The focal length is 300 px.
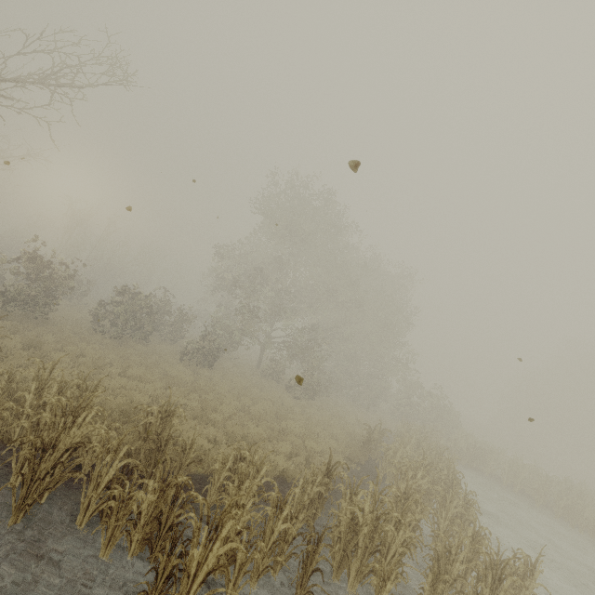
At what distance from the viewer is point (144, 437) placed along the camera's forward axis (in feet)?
23.7

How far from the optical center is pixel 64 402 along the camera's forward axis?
5.51 m

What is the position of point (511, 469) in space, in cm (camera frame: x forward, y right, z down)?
(1997, 1438, 1151)

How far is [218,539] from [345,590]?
3.76 meters

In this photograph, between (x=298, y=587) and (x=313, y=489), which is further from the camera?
(x=313, y=489)

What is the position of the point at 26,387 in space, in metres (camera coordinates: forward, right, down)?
(7.04, -6.42, 2.12)

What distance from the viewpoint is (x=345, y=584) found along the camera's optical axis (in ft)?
20.2

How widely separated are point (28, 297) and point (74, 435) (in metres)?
13.2

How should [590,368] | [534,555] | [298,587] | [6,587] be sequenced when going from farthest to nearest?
[590,368] > [534,555] > [298,587] > [6,587]

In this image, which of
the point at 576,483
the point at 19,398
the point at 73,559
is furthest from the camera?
the point at 576,483

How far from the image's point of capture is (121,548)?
506cm

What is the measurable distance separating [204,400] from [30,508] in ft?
23.4

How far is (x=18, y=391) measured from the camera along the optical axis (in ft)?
24.9

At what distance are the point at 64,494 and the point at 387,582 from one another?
614 cm

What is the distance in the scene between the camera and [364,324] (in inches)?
1155

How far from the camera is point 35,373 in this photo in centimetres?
708

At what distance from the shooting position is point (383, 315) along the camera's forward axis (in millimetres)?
27469

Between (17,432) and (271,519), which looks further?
(17,432)

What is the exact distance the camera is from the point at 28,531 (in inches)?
187

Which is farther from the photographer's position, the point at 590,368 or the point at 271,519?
the point at 590,368
